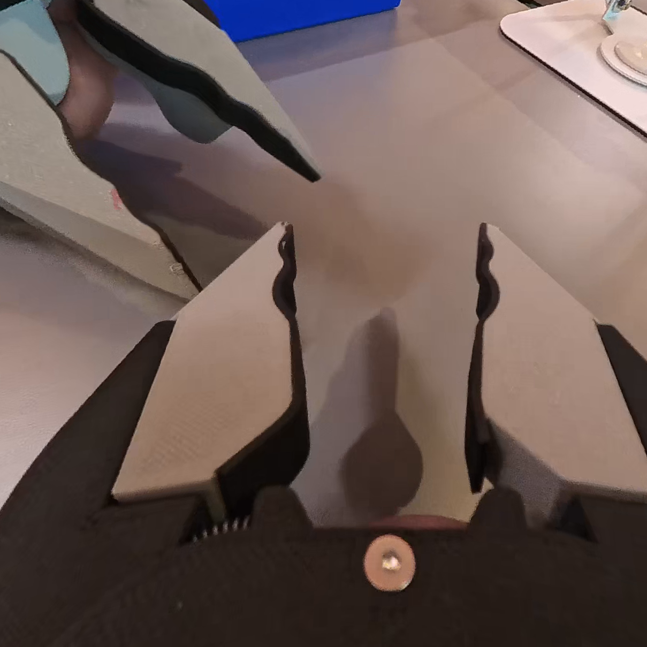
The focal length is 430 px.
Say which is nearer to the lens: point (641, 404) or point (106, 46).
Point (641, 404)
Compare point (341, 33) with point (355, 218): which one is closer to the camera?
Point (355, 218)
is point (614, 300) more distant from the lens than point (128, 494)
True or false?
True
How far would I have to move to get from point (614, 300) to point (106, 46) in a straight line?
About 0.244 m
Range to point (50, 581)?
About 0.062 m
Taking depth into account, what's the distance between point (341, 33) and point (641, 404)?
About 0.351 m
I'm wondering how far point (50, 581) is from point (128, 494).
About 0.011 m
